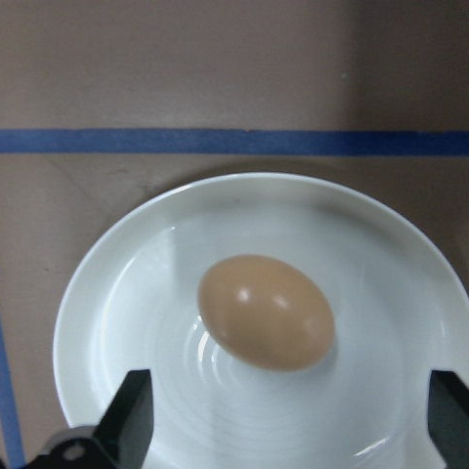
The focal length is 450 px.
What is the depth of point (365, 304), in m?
0.197
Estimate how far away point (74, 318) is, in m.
0.197
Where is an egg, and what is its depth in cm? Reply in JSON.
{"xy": [265, 312], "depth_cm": 19.4}
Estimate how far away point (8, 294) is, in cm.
21.1
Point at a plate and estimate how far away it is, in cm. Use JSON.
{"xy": [124, 293], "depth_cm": 20.1}
